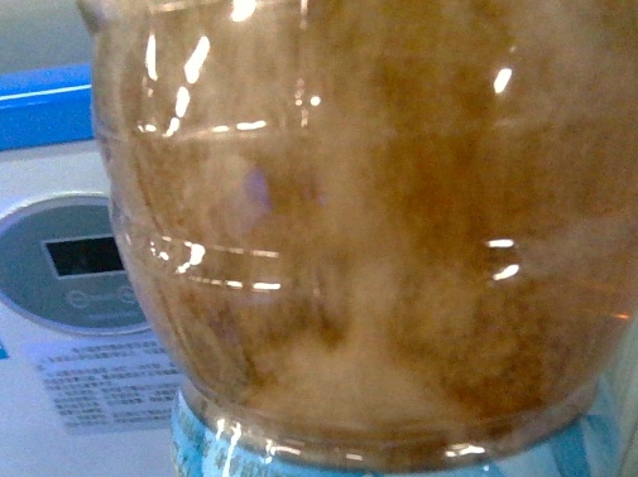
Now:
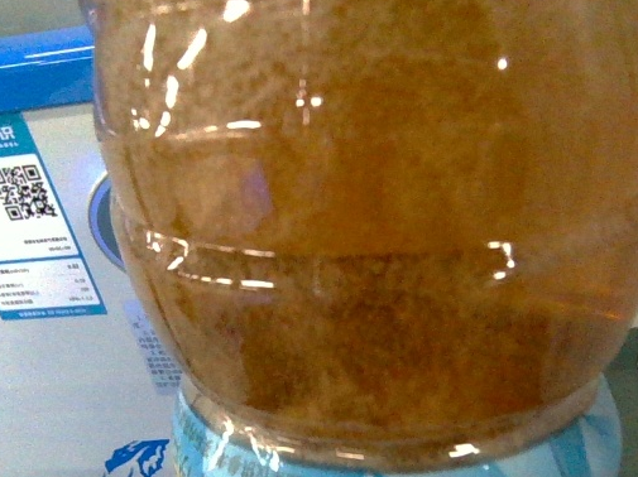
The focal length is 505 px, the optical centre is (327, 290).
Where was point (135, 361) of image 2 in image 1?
[41, 404]
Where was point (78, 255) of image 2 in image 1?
out of view
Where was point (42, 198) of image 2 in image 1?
out of view
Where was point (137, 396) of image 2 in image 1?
[47, 438]
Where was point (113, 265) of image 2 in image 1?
[12, 311]
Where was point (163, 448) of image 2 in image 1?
out of view
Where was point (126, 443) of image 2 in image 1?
out of view
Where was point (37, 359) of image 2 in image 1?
out of view
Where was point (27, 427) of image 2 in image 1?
out of view
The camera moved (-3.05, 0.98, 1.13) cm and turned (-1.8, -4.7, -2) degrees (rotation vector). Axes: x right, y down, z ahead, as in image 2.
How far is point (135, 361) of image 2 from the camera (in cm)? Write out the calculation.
Match in image 1: (41, 404)
Lens distortion: small
Corrected for the turn = (41, 404) rotated by (1.8, 4.7, 2) degrees = (92, 374)
Parallax in x = 92 - 135 = -43 px
Pixels from centre = 92 - 327 = -235 px
Depth = (focal length × move right - pixels from centre × move ahead) / parallax = (505 × (-3.05) - (-235) × 1.13) / (-43) = (-1540.25 - (-265.55)) / (-43) = -1274.7 / (-43) = 29.6 cm
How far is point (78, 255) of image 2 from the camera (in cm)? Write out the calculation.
Match in image 1: out of view, so can't triangulate
Depth ≈ 25.0 cm
